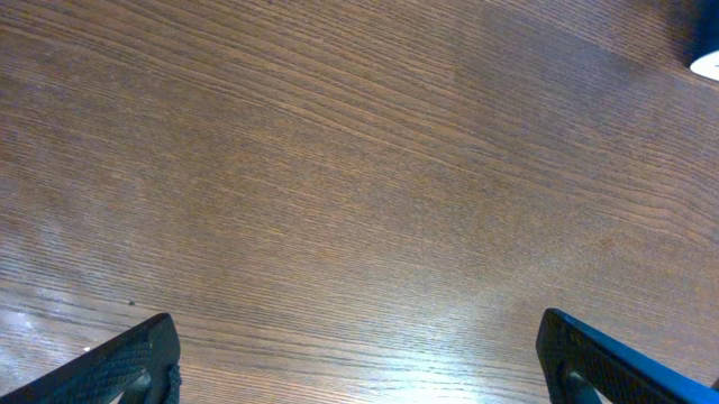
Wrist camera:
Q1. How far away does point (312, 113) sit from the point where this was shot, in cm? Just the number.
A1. 22.7

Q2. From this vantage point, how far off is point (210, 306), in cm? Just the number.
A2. 23.8

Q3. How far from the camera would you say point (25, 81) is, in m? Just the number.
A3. 0.203

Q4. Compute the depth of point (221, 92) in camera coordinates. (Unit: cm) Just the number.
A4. 21.8

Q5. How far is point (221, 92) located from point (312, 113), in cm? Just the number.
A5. 5.5

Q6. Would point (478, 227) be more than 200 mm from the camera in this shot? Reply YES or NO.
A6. YES

